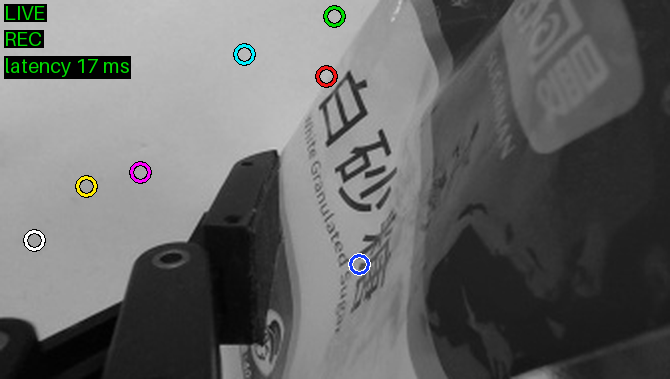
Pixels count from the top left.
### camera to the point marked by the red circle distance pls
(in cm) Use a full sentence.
The point marked by the red circle appears at a camera distance of 29.7 centimeters.

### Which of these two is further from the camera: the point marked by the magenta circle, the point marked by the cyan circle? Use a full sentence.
As for the point marked by the magenta circle and the point marked by the cyan circle, the farther away is the point marked by the cyan circle.

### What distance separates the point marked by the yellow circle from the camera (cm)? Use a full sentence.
Judging by eye, the point marked by the yellow circle is 19.9 centimeters from the camera.

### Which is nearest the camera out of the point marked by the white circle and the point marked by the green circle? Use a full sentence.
When the point marked by the white circle and the point marked by the green circle are compared by distance to the camera, the closer is the point marked by the white circle.

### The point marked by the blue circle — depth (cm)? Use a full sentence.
The point marked by the blue circle sits 9.4 centimeters from the camera.

